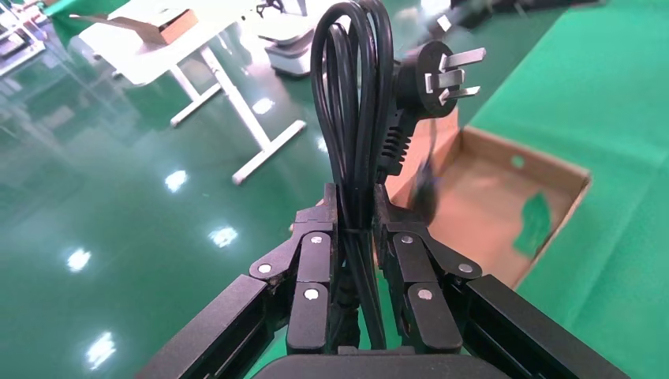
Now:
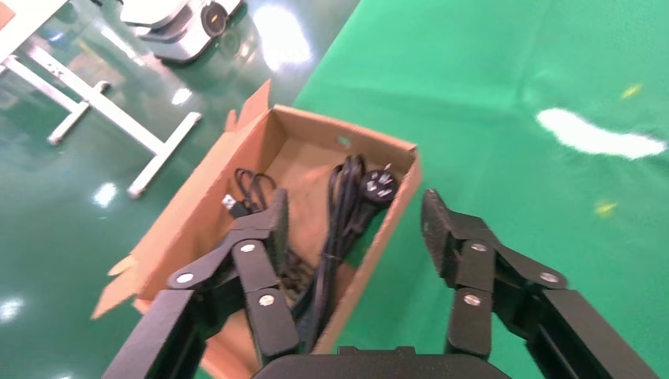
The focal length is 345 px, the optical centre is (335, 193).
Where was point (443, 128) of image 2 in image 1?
[600, 167]
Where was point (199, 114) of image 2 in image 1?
[304, 123]
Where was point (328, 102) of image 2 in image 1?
[495, 131]
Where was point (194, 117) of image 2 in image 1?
[300, 124]
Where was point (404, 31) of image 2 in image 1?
[563, 87]
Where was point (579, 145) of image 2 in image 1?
out of view
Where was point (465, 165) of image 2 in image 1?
[620, 198]
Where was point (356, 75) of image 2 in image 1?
[520, 115]
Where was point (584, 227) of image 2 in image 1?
out of view
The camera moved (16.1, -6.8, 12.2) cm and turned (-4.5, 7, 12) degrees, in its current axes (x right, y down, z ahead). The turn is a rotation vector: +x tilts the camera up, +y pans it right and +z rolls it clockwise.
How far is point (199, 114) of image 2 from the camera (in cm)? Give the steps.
Match in image 1: (304, 123)
Lens distortion: small
Without the rotation = (304, 123) rotated by (4.5, -7, -12) degrees = (243, 105)
Disparity in x = 243 - 199 = 44 px
Pixels from centre = 243 - 335 = -92 px
Depth = (focal length · move right - pixels from centre · move ahead) / disparity = (345 · 16.1 - (-92) · 12.2) / 44 = (5554.5 - (-1122.4)) / 44 = 6676.9 / 44 = 151.7 cm
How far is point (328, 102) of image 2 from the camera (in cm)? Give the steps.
Match in image 1: (495, 131)
Lens distortion: small
Without the rotation = (495, 131) rotated by (4.5, -7, -12) degrees = (431, 79)
Disparity in x = 431 - 328 = 103 px
Pixels from centre = 431 - 335 = 96 px
Depth = (focal length · move right - pixels from centre · move ahead) / disparity = (345 · 16.1 - 96 · 12.2) / 103 = (5554.5 - 1171.2) / 103 = 4383.3 / 103 = 42.6 cm
